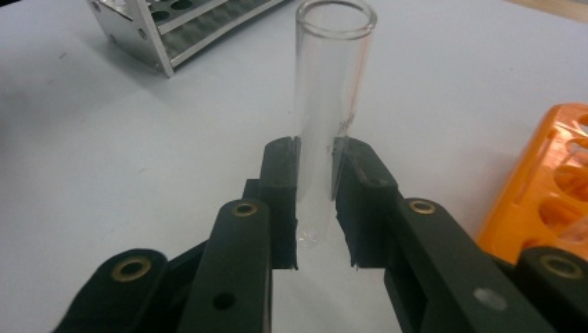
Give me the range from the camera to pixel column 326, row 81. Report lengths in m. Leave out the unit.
0.071
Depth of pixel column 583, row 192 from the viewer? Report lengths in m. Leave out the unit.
0.131
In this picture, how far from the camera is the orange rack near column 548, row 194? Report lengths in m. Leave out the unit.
0.128
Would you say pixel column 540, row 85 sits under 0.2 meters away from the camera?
nope
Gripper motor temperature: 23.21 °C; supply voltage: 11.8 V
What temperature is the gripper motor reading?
The gripper motor temperature reads 23.21 °C.
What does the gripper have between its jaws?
The gripper has a clear, open-topped tube between its jaws.
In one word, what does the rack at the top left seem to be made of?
Metal
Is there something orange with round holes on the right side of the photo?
Yes, there is an orange object with round holes on the right.
